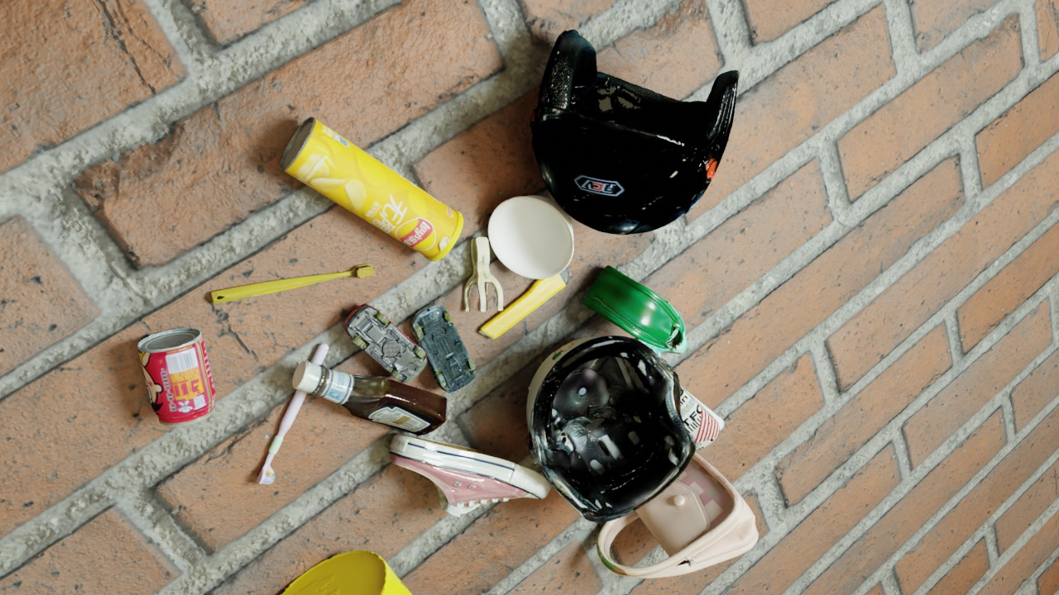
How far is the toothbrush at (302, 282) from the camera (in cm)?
89.8
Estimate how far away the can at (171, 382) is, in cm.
83.9
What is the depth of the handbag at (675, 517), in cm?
119.0
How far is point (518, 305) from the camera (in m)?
1.05
